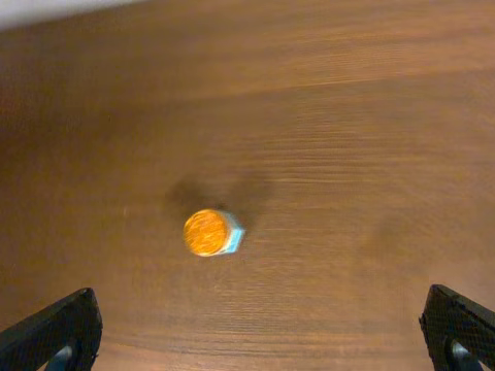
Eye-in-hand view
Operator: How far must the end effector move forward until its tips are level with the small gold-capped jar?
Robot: approximately 18.5 cm
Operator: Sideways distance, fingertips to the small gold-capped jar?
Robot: left by 4.6 cm
